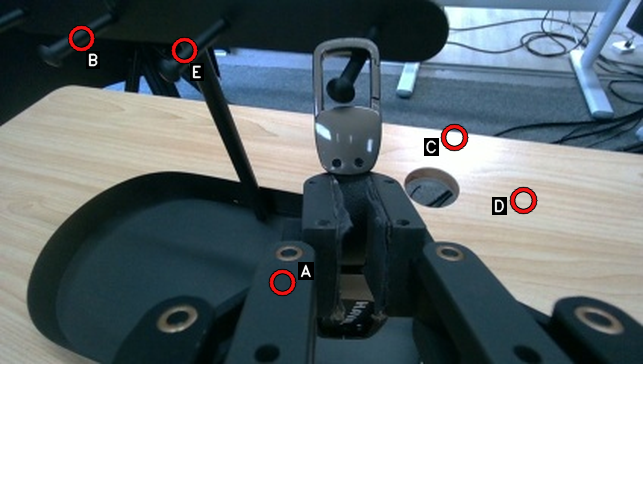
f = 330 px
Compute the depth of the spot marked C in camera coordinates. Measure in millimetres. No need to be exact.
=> 352 mm
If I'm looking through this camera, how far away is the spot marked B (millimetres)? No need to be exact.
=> 148 mm
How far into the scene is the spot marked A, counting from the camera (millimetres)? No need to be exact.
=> 62 mm
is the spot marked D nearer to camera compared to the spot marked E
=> no
